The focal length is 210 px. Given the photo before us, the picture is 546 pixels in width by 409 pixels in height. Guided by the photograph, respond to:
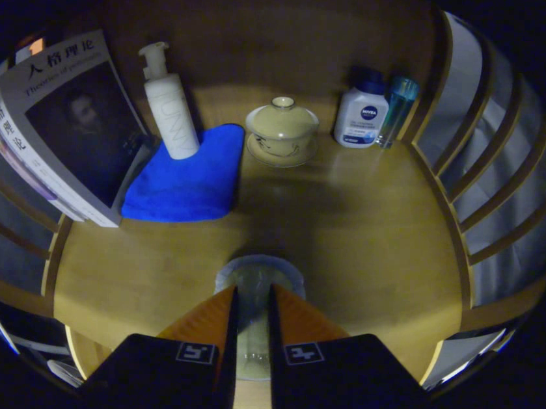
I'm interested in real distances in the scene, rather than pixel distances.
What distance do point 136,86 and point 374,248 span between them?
0.35 meters

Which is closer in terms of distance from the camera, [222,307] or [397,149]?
[222,307]

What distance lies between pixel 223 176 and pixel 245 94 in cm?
12.2

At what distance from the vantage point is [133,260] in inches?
7.03

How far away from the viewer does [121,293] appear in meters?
0.15

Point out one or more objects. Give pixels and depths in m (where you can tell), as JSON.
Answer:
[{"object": "slim teal bottle", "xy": [397, 107], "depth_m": 0.208}, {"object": "white pump bottle", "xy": [170, 107], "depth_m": 0.186}, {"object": "wooden back panel", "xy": [267, 33]}, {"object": "wooden countertop", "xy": [371, 228], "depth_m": 0.204}, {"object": "saucer", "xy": [282, 162], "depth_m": 0.236}, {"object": "dark blue cap", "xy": [370, 81], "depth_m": 0.174}]

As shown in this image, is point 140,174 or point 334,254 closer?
point 334,254

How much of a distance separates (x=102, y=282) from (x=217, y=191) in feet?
0.60

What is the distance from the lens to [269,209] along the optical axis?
0.713ft

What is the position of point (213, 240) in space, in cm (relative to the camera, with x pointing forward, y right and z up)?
(19.6, -5.7, -4.0)

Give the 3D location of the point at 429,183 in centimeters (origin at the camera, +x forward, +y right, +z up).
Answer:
(23.1, 22.2, 3.4)

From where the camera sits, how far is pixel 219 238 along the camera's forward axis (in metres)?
0.20

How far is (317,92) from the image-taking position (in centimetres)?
22.1

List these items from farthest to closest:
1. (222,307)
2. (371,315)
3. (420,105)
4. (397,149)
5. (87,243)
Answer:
(397,149)
(420,105)
(87,243)
(371,315)
(222,307)

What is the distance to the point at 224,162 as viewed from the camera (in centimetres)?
23.5

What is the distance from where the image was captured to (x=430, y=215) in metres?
0.21

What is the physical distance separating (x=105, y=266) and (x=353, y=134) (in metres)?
0.36

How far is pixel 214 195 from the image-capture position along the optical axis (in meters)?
0.21
